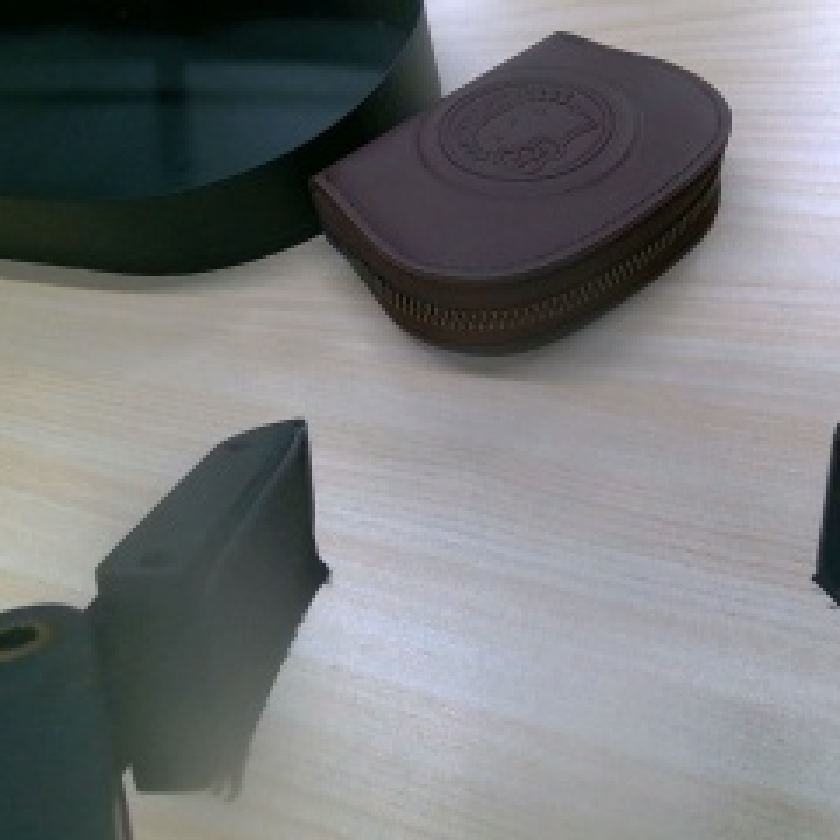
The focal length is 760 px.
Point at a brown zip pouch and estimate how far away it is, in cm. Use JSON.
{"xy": [530, 201], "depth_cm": 18.8}
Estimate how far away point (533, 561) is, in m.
0.162
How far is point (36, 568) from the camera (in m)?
0.178
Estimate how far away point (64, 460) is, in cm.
19.6
